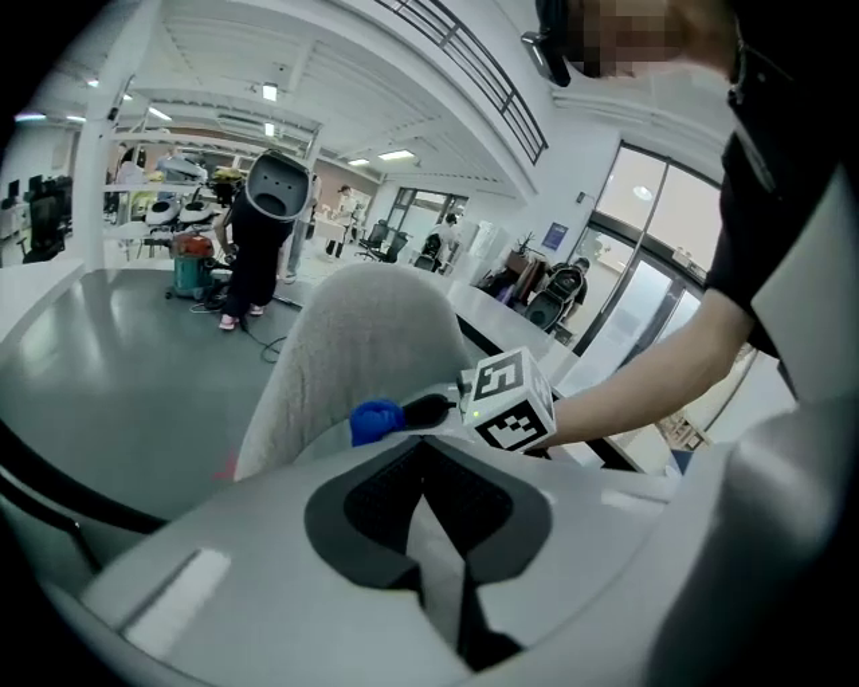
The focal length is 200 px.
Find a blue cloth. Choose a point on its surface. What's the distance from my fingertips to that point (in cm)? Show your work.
Where the fingertips would meet: at (439, 437), depth ≈ 11.0 cm
Blue cloth: at (373, 420), depth ≈ 22.5 cm
Forward = object depth - fingertip depth = 22.5 - 11.0 = 11.5 cm
Right of the fingertips ≈ -6.9 cm
Down from the fingertips ≈ 3.6 cm
Total distance = √(forward² + right² + down²) = √(11.5² + (-6.9)² + 3.6²) = 13.9 cm
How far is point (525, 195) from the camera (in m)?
2.78
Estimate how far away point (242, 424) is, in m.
0.63
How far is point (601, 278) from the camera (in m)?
2.55
